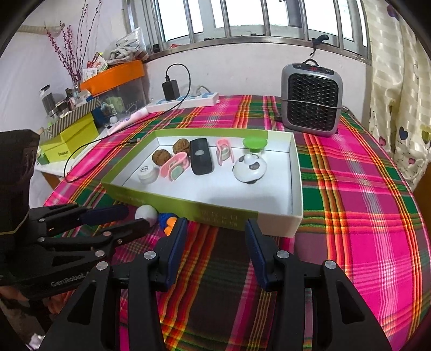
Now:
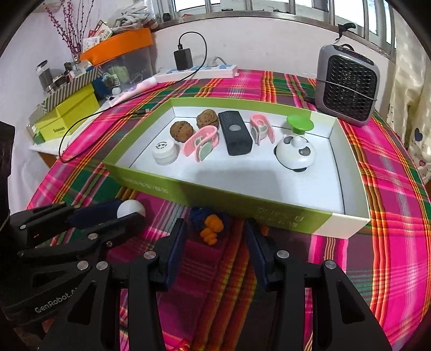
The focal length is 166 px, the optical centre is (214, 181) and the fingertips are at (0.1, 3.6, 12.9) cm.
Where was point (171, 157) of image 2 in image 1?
[151, 177]
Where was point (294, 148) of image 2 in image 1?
[245, 164]
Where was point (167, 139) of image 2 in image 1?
[148, 164]
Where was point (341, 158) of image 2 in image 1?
[293, 168]
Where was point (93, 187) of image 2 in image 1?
[93, 202]
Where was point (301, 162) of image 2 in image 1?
[251, 176]
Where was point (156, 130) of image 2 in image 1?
[142, 157]
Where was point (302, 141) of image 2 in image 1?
[252, 158]
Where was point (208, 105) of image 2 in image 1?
[184, 135]
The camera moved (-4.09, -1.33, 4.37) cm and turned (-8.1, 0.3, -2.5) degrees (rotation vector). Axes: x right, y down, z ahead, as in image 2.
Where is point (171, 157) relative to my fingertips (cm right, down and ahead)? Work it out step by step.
In image 1: (151, 177)
Lens distortion: too large to triangulate
Depth ~ 17.0 cm
Right of the camera ~ -4.6 cm
Down from the camera ~ -2.6 cm
From the fingertips = (right, down, depth) - fingertips = (-4.6, -2.6, 17.0) - (0.1, 3.6, 12.9) = (-4.7, -6.2, 4.1) cm
Between the fingers? no
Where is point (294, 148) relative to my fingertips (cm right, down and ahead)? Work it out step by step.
In image 1: (245, 164)
Lens distortion: too large to triangulate
Depth ~ 14.8 cm
Right of the camera ~ 7.9 cm
Down from the camera ~ -3.2 cm
From the fingertips = (right, down, depth) - fingertips = (7.9, -3.2, 14.8) - (0.1, 3.6, 12.9) = (7.8, -6.8, 1.9) cm
Between the fingers? no
